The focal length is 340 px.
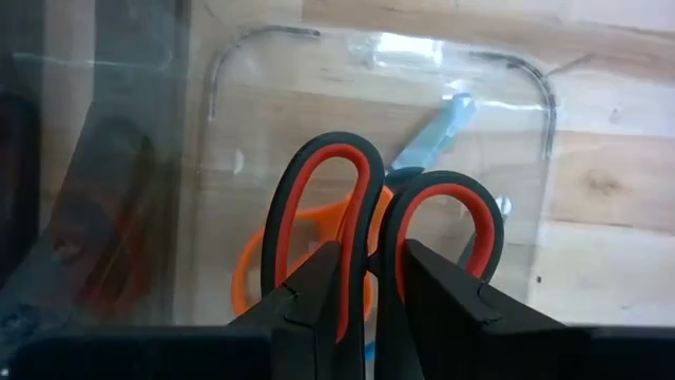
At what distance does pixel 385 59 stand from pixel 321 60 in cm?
2.6

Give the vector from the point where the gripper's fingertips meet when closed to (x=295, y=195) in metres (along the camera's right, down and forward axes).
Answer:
(-0.024, -0.018, -0.002)

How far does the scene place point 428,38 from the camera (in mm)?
136

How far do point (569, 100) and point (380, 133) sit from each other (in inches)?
3.16

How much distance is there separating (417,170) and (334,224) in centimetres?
4.0

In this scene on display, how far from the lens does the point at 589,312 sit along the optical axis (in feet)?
0.51

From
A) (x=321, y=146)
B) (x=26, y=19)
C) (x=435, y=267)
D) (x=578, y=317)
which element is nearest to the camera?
(x=435, y=267)

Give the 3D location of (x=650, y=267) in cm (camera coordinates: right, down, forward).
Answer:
(14.0, 3.3, 15.3)

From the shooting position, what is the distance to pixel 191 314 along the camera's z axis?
14.6 centimetres

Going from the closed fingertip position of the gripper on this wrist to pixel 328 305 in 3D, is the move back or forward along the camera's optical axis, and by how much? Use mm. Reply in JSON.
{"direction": "back", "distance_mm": 37}

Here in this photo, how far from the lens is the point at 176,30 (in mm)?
134

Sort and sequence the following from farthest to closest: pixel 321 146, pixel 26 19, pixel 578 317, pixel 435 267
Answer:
pixel 578 317 > pixel 26 19 > pixel 321 146 > pixel 435 267

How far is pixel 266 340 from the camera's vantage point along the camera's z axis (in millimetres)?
34

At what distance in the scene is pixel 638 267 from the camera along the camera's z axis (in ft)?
0.50

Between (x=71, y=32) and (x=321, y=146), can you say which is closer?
(x=321, y=146)

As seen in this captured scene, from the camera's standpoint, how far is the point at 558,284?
0.500 ft

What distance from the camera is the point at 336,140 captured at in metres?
0.11

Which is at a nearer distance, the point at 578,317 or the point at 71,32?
the point at 71,32

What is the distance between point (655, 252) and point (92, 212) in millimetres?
245

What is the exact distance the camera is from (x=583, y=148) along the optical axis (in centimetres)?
14.4

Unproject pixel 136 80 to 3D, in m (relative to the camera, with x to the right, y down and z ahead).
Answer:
(-0.082, -0.045, 0.135)

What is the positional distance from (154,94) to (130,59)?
0.64 inches

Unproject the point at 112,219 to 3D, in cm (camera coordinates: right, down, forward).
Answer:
(-9.4, 1.1, 14.0)

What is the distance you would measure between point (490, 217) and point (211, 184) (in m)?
0.11

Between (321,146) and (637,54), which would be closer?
(321,146)

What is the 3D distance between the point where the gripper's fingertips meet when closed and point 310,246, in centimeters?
3.6

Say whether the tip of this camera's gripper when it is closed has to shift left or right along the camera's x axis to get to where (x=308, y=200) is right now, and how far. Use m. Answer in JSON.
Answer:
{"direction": "left", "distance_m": 0.023}
